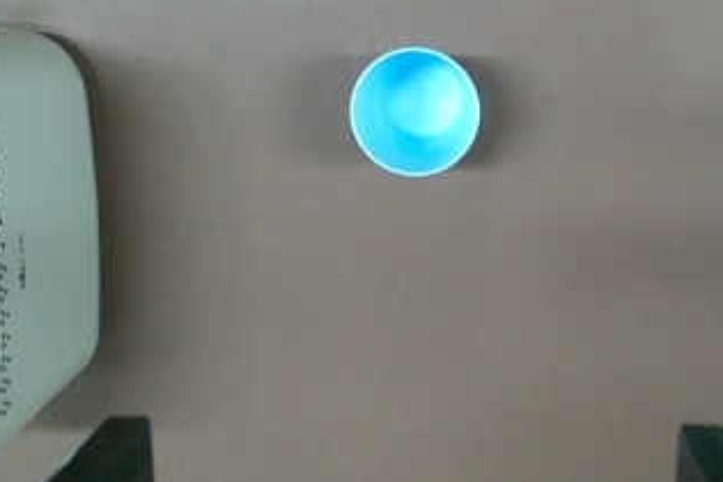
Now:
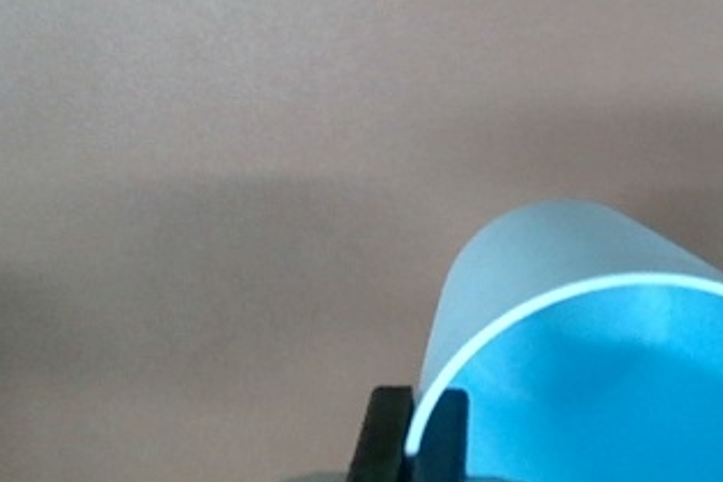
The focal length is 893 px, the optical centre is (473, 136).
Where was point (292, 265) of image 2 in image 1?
[340, 59]
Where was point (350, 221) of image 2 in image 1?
[371, 35]
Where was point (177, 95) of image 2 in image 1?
out of view
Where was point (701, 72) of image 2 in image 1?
out of view
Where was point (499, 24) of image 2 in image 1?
out of view
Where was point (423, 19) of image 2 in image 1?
out of view
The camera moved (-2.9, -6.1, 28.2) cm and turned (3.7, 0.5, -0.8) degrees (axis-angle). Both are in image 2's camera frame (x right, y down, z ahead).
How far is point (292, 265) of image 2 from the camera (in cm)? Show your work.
Match in image 1: (340, 59)
Lens distortion: small
With the camera's turn undone = (340, 59) rotated by (-3.7, -0.5, 0.8) degrees = (333, 115)
Disparity in y = 115 − 265 = -150 px
Pixels from centre = 115 − 136 = -21 px
Depth = (focal length × move down − pixels from centre × move ahead) ÷ disparity = (893 × (-6.1) − (-21) × 28.2) ÷ (-150) = (-5447.3 − (-592.2)) ÷ (-150) = -4855.1 ÷ (-150) = 32.4 cm
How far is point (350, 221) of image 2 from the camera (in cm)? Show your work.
Match in image 1: (371, 35)
Lens distortion: small
With the camera's turn undone = (371, 35) rotated by (-3.7, -0.5, 0.8) degrees = (365, 92)
Disparity in y = 92 − 221 = -129 px
Pixels from centre = 92 − 136 = -44 px
Depth = (focal length × move down − pixels from centre × move ahead) ÷ disparity = (893 × (-6.1) − (-44) × 28.2) ÷ (-129) = (-5447.3 − (-1240.8)) ÷ (-129) = -4206.5 ÷ (-129) = 32.6 cm
